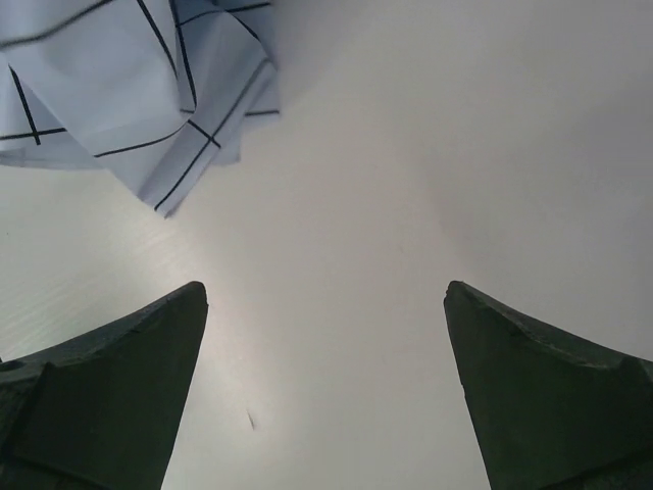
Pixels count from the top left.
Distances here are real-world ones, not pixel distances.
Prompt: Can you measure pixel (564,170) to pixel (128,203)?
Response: About 33.4 centimetres.

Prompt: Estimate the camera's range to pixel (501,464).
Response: About 10.3 centimetres.

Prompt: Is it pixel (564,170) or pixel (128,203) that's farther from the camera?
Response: Pixel (128,203).

